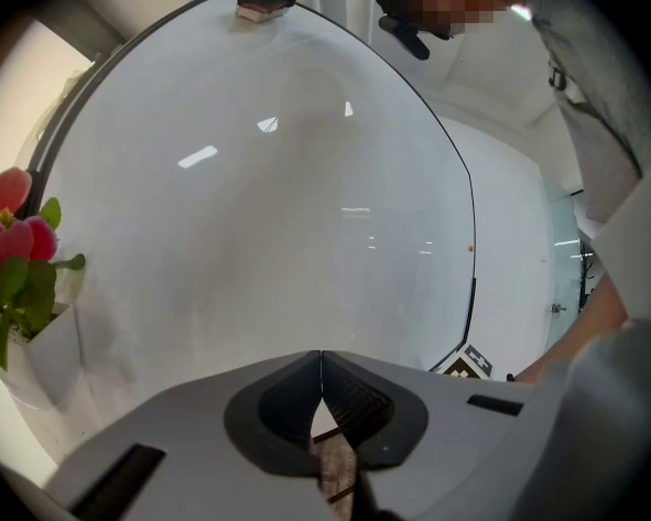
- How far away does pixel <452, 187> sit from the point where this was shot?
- Around 43.6 cm.
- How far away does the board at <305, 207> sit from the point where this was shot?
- Around 17.5 cm.
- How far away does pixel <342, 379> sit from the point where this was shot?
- Around 7.6 cm.
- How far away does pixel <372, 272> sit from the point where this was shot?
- Around 23.4 cm.
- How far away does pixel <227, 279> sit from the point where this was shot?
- Around 13.7 cm.
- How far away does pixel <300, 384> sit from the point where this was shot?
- Around 7.5 cm.
